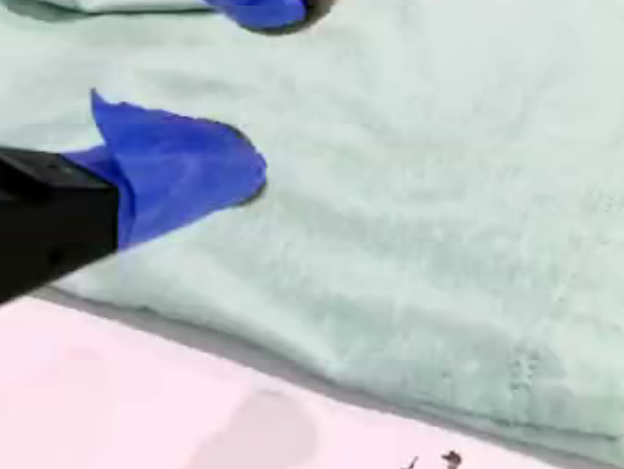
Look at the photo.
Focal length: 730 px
the spot at (370, 460) camera distance ... 19.6 cm
the spot at (623, 464) z-depth ... 18.3 cm
estimated 3D distance, the spot at (552, 418) to the spot at (366, 259) ... 7.8 cm
spatial distance the spot at (623, 464) to the spot at (370, 460) ... 6.3 cm
closer to camera (the spot at (366, 259) vs the spot at (410, 384)) ... the spot at (410, 384)
depth at the spot at (589, 279) ... 22.2 cm
